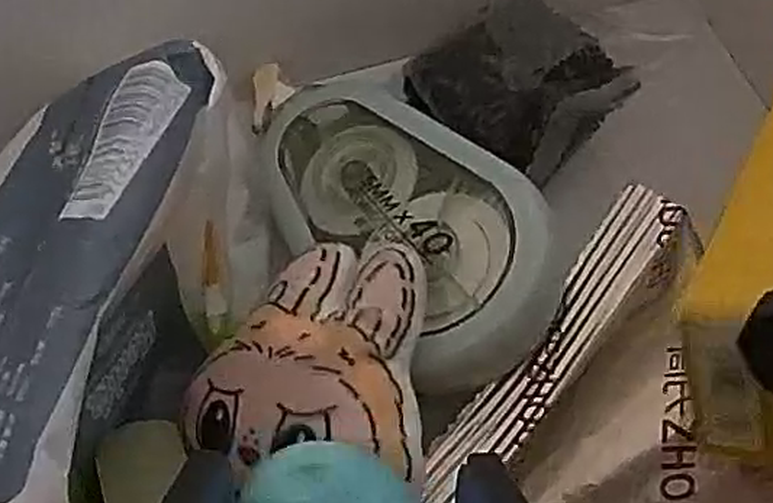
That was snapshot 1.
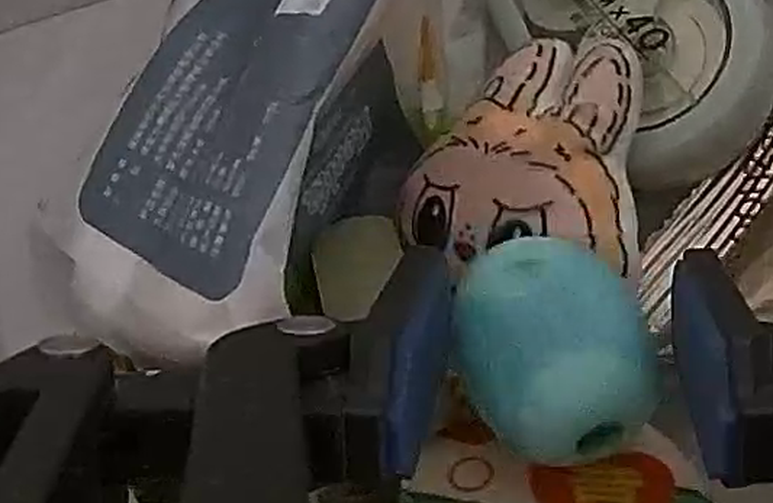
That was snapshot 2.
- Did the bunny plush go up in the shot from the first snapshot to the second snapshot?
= yes
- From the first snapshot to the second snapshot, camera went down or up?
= down
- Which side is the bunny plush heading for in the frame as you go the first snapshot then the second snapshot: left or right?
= right
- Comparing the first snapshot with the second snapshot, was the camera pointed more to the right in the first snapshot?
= yes
